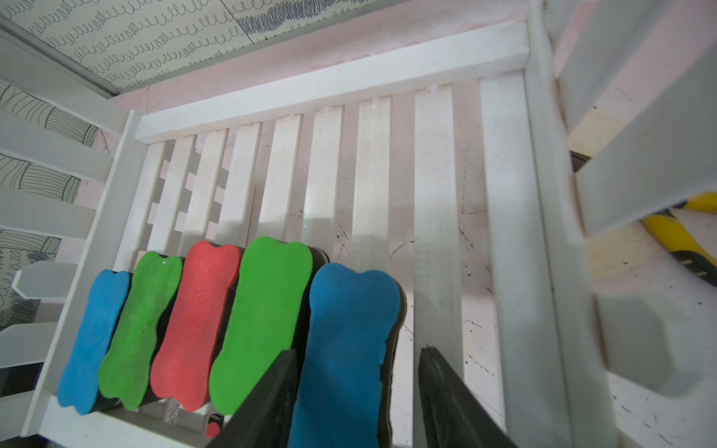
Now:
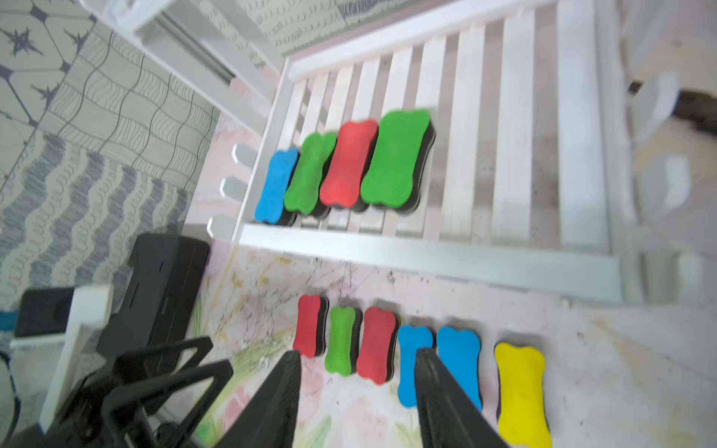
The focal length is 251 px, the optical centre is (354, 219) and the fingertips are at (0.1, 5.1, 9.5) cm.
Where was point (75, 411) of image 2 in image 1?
out of view
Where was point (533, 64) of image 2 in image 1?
[455, 171]
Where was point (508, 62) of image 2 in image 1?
[422, 164]
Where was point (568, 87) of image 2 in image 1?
[501, 220]
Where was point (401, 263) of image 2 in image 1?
out of view
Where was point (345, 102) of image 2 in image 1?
[213, 189]
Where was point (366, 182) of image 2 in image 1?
[218, 371]
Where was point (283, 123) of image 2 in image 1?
[129, 211]
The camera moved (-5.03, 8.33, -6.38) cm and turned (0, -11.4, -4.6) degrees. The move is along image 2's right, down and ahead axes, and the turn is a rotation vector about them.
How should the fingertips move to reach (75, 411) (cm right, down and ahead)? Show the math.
In image 1: out of view, so can't triangulate
Depth ≈ 18.0 cm
Right of the camera ≈ -20.0 cm
Down from the camera ≈ 12.9 cm
Offset = (right, down, depth) - fingertips = (-20.0, 12.9, 18.0) - (0.1, 5.1, 9.5) = (-20.1, 7.8, 8.5) cm
Is that point where the fingertips would close? no
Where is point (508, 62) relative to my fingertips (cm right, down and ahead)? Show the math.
In image 1: (422, 164)
Lens distortion: small, but non-square pixels can throw off triangulation
Depth ≈ 17.9 cm
Right of the camera ≈ 11.0 cm
Down from the camera ≈ -10.4 cm
Offset = (right, down, depth) - fingertips = (11.0, -10.4, 17.9) - (0.1, 5.1, 9.5) = (10.9, -15.5, 8.4) cm
Is that point where the fingertips would close? no
